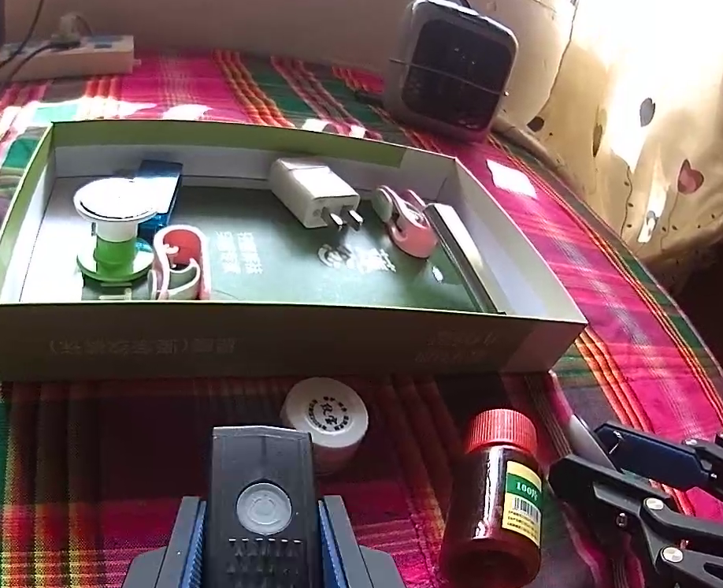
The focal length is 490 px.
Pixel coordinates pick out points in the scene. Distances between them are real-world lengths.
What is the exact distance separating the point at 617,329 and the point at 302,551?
0.925ft

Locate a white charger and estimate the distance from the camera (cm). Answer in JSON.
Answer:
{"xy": [314, 190], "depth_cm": 24.1}

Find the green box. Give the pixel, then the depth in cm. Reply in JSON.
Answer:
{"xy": [275, 340], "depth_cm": 15.5}

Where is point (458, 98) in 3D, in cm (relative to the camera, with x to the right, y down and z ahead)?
(10.1, -19.2, 44.4)

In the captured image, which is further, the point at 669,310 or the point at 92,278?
the point at 669,310

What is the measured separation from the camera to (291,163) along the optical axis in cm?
25.6

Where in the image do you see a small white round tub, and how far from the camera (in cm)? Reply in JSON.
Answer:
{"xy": [326, 414], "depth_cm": 14.4}

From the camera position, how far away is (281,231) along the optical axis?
0.787 feet

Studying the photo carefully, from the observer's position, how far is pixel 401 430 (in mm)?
173

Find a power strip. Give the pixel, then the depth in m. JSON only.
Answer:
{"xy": [7, 68], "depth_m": 0.324}

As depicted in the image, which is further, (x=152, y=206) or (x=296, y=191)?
(x=296, y=191)

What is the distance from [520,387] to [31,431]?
0.20 m

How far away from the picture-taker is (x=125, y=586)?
0.226 ft

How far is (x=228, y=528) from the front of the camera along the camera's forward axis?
0.10 metres

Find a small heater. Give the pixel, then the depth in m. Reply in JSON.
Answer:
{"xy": [452, 64], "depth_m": 0.423}

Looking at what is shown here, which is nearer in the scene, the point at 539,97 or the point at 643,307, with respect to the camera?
the point at 643,307

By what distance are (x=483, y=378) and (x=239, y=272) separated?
11.7cm

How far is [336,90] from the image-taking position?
0.49 meters

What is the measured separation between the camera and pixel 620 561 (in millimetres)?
161

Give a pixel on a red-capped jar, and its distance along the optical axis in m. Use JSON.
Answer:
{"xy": [495, 521], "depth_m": 0.121}

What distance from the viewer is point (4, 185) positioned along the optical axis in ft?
0.67

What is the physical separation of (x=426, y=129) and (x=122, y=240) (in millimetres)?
362

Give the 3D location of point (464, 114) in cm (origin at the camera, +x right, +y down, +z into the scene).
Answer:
(10.7, -17.9, 45.5)
